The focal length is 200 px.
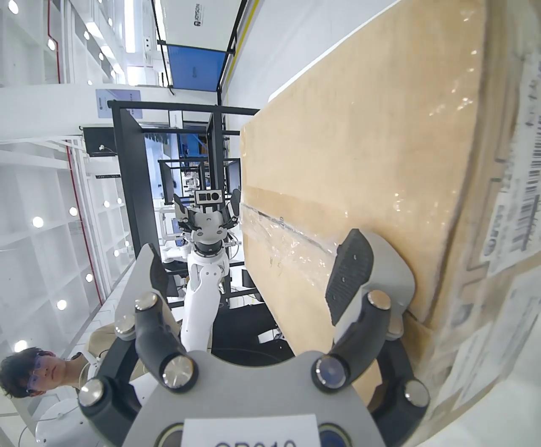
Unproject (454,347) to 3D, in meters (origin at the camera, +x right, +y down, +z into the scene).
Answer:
(0.077, 0.050, 0.077)

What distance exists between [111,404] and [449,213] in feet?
0.376

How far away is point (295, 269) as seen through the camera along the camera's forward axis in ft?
0.614

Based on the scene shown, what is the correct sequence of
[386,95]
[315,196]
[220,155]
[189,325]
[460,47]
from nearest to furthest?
[460,47], [386,95], [315,196], [189,325], [220,155]

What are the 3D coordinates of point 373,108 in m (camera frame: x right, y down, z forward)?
(0.048, -0.051, 0.086)

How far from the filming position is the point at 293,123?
15.9cm

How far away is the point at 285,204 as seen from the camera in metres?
0.192

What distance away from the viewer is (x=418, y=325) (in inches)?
3.08

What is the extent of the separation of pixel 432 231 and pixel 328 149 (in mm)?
74

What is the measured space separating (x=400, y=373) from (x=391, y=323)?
0.015 metres

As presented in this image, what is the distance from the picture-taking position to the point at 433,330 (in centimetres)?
7.3

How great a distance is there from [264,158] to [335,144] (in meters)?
0.139

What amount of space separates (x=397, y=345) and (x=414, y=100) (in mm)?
89

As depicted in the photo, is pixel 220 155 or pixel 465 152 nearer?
pixel 465 152

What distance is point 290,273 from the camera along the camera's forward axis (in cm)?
19.7

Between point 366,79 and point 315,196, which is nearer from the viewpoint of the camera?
point 366,79

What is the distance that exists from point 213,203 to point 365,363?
17.81 inches

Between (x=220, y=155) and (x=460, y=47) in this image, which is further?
(x=220, y=155)

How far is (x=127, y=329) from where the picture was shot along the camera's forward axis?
0.069 meters

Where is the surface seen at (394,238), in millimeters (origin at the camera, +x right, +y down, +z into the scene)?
(55, 6, 85)

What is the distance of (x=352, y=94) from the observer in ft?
0.316

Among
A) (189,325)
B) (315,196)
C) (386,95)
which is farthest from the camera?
(189,325)

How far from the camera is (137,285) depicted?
0.085 m
